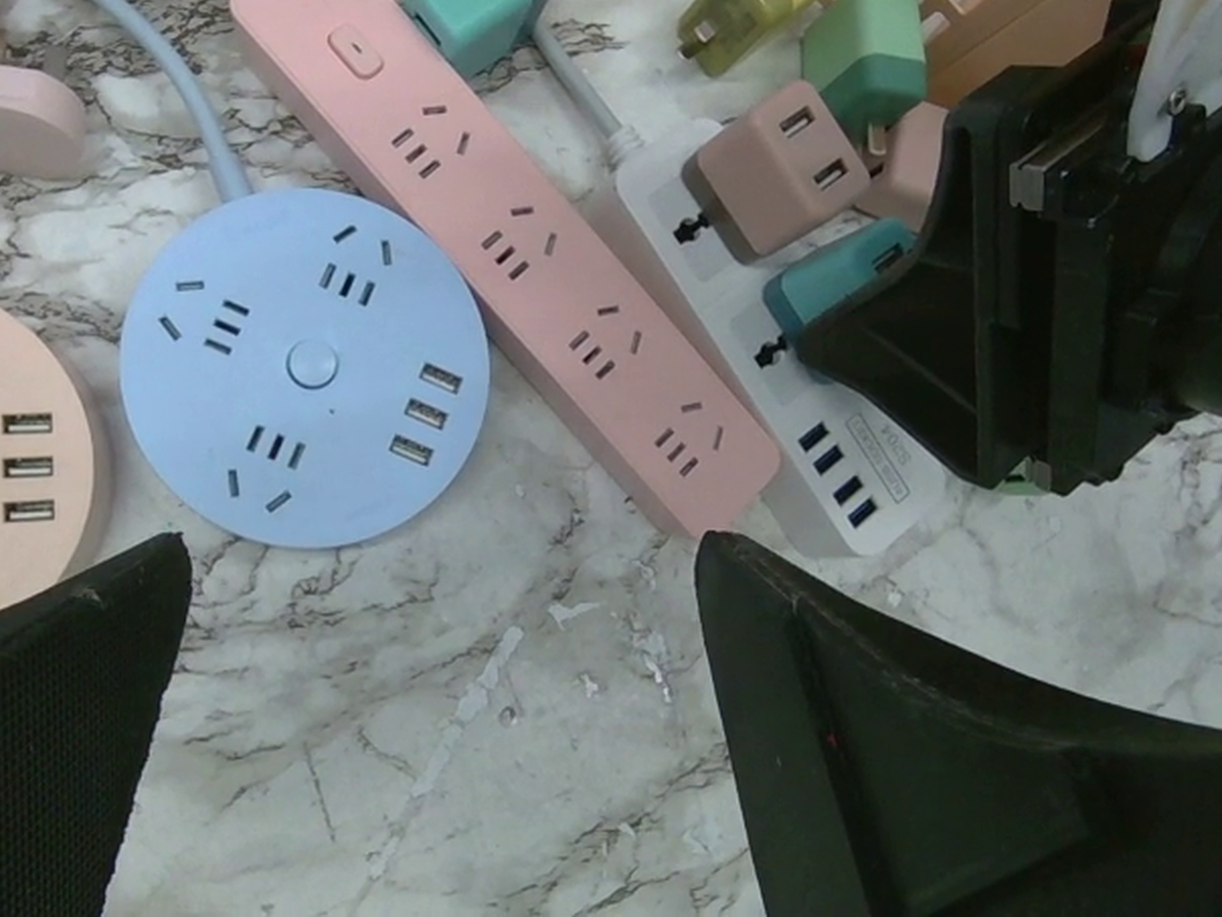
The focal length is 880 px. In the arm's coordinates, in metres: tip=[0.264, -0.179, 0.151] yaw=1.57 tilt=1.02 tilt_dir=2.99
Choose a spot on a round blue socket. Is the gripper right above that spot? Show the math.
Round blue socket: at (302, 335)
Spot straight below the gripper: (354, 554)
Gap right in the image ≈ -0.019 m
Gap up in the image ≈ 0.064 m
Image right, in the arm's axes = (cos(yaw), sin(yaw)) = (cos(1.57), sin(1.57)) = (0.001, 1.000)
Image up, in the arm's axes = (-sin(yaw), cos(yaw)) = (-1.000, 0.001)
Move = gap right × image right + gap up × image up = -0.019 × (0.001, 1.000) + 0.064 × (-1.000, 0.001) = (-0.064, -0.019) m
Goal = tip + move = (0.264, -0.179) + (-0.064, -0.019) = (0.200, -0.198) m
Length of the move = √((-0.064)² + (-0.019)²) = 0.067 m
Lined up (within 0.02 m)? 0.067 ≥ 0.02, so no
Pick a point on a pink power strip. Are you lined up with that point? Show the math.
Pink power strip: at (403, 126)
Spot straight below the gripper: (354, 554)
Gap right in the image ≈ 0.010 m
Gap up in the image ≈ 0.132 m
Image right, in the arm's axes = (cos(yaw), sin(yaw)) = (cos(1.57), sin(1.57)) = (0.001, 1.000)
Image up, in the arm's axes = (-sin(yaw), cos(yaw)) = (-1.000, 0.001)
Move = gap right × image right + gap up × image up = 0.010 × (0.001, 1.000) + 0.132 × (-1.000, 0.001) = (-0.132, 0.010) m
Goal = tip + move = (0.264, -0.179) + (-0.132, 0.010) = (0.132, -0.169) m
Length of the move = √((-0.132)² + 0.010²) = 0.132 m
Lined up (within 0.02 m)? 0.132 ≥ 0.02, so no
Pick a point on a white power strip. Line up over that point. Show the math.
White power strip: at (860, 482)
Spot straight below the gripper: (354, 554)
Gap right in the image ≈ 0.168 m
Gap up in the image ≈ 0.024 m
Image right, in the arm's axes = (cos(yaw), sin(yaw)) = (cos(1.57), sin(1.57)) = (0.001, 1.000)
Image up, in the arm's axes = (-sin(yaw), cos(yaw)) = (-1.000, 0.001)
Move = gap right × image right + gap up × image up = 0.168 × (0.001, 1.000) + 0.024 × (-1.000, 0.001) = (-0.024, 0.168) m
Goal = tip + move = (0.264, -0.179) + (-0.024, 0.168) = (0.240, -0.011) m
Length of the move = √((-0.024)² + 0.168²) = 0.170 m
Lined up before moving (within 0.02 m)? 0.170 ≥ 0.02, so no
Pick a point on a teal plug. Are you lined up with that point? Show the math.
Teal plug: at (474, 1)
Spot straight below the gripper: (354, 554)
Gap right in the image ≈ 0.029 m
Gap up in the image ≈ 0.170 m
Image right, in the arm's axes = (cos(yaw), sin(yaw)) = (cos(1.57), sin(1.57)) = (0.001, 1.000)
Image up, in the arm's axes = (-sin(yaw), cos(yaw)) = (-1.000, 0.001)
Move = gap right × image right + gap up × image up = 0.029 × (0.001, 1.000) + 0.170 × (-1.000, 0.001) = (-0.170, 0.029) m
Goal = tip + move = (0.264, -0.179) + (-0.170, 0.029) = (0.094, -0.150) m
Length of the move = √((-0.170)² + 0.029²) = 0.172 m
Lined up (within 0.02 m)? 0.172 ≥ 0.02, so no
